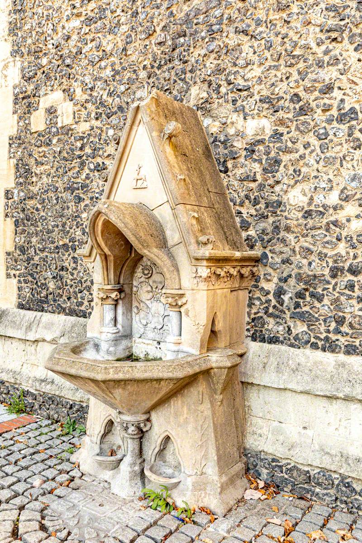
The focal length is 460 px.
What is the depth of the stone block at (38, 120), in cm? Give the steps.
Edge pixels: (38, 108), (40, 131)
Actual size ≈ 27.2 cm
Apparent size = √((40 − 38)² + (131 − 108)²) = 23 px
Depth = focal length × actual size / apparent size = 460 × 27.2 / 23 = 544.0 cm
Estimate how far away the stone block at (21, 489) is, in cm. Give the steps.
Edge pixels: (10, 488), (30, 486)
Actual size ≈ 16.7 cm
Apparent size = √((30 − 10)² + (488 − 486)²) = 20 px
Depth = focal length × actual size / apparent size = 460 × 16.7 / 20 = 384.1 cm
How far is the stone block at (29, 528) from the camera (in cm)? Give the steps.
Edge pixels: (18, 528), (39, 528)
Actual size ≈ 15.0 cm
Apparent size = 39 − 18 = 21 px
Depth = focal length × actual size / apparent size = 460 × 15.0 / 21 = 328.6 cm
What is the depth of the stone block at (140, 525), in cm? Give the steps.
Edge pixels: (131, 518), (146, 530)
Actual size ≈ 13.3 cm
Apparent size = √((146 − 131)² + (530 − 518)²) = 19 px
Depth = focal length × actual size / apparent size = 460 × 13.3 / 19 = 322.0 cm
